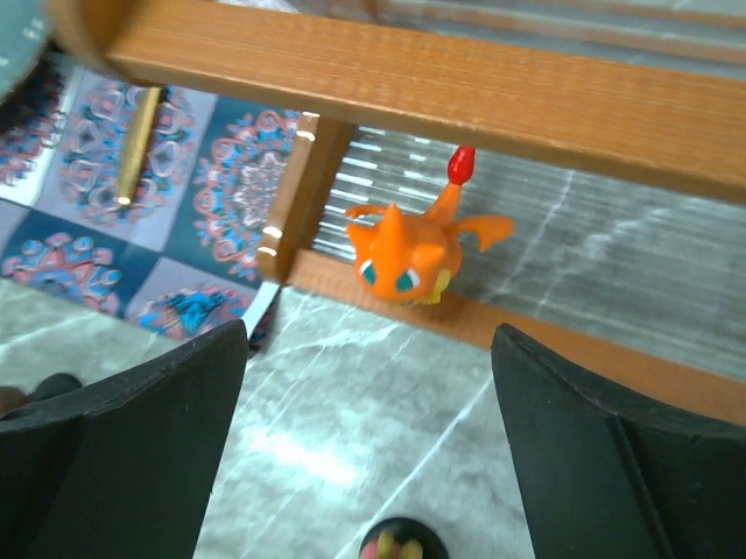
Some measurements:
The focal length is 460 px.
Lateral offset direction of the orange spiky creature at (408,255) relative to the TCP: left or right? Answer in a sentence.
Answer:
Relative to the gripper, the orange spiky creature at (408,255) is on the right.
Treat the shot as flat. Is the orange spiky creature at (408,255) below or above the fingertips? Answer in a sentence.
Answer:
In the shot, the orange spiky creature at (408,255) is above the fingertips.
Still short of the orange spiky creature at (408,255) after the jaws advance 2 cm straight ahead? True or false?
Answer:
true
